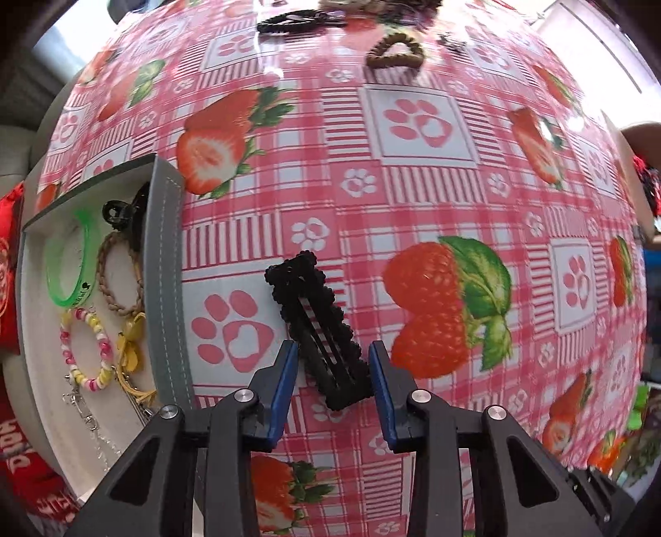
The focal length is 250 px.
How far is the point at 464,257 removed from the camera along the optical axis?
0.13 meters

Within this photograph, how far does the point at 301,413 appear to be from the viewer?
0.13 metres

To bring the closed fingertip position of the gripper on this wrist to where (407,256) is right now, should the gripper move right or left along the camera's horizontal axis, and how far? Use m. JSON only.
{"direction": "right", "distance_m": 0.040}

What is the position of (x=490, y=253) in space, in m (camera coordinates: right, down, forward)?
(0.097, -0.017, 0.134)

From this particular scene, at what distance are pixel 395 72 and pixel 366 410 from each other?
233mm

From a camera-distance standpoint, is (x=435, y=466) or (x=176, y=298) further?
(x=176, y=298)

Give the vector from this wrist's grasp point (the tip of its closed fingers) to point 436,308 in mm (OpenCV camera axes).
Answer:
(57, -20, 1)

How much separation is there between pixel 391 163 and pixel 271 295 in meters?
0.10

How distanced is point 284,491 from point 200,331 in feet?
0.38

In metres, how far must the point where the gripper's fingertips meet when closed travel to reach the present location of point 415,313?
0.05

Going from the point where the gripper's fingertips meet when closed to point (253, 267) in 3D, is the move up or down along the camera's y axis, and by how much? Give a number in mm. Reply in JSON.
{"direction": "up", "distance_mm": 43}

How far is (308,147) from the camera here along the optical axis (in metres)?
0.14

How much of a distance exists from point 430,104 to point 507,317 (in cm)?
15.4

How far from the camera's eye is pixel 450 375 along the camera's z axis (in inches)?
5.10

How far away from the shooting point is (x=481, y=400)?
12.9cm

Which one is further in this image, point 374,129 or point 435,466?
point 374,129

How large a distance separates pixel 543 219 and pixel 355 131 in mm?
150

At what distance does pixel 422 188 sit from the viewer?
136 millimetres

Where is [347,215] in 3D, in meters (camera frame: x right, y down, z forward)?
(0.008, -0.036, 0.134)

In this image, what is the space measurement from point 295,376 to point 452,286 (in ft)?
0.32

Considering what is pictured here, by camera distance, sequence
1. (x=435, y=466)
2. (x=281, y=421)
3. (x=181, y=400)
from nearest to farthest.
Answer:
(x=435, y=466) → (x=281, y=421) → (x=181, y=400)

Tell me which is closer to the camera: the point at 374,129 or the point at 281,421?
the point at 281,421

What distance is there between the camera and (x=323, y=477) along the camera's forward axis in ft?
0.41

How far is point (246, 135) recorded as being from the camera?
0.14m

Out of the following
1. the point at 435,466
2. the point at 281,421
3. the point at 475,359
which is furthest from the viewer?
the point at 475,359

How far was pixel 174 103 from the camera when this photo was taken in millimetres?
137

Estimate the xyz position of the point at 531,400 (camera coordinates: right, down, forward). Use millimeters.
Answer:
(145, 86, 129)
